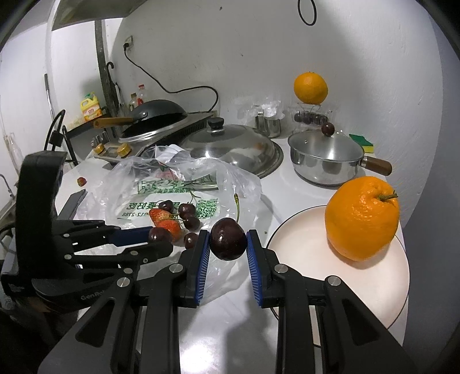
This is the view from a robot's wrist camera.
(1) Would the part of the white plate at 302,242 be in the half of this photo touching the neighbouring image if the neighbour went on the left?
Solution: No
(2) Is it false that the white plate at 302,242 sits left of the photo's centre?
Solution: Yes
